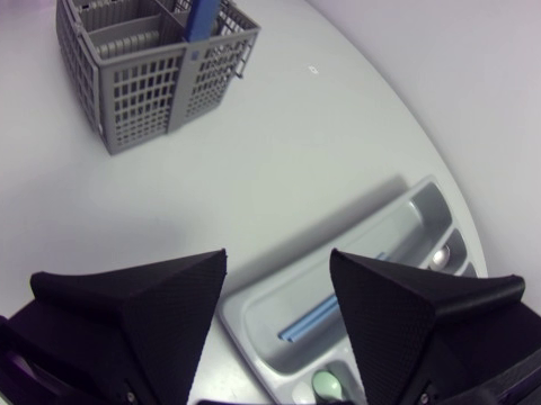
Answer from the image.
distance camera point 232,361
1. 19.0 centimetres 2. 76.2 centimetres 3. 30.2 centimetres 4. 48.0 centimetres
1

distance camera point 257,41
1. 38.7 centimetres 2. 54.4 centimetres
1

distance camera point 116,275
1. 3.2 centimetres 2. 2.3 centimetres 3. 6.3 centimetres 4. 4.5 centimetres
3

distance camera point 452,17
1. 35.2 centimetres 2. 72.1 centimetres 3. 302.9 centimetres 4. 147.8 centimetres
1

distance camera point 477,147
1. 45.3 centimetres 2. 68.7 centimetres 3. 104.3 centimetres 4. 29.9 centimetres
1

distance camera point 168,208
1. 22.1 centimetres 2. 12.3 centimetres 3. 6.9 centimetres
1

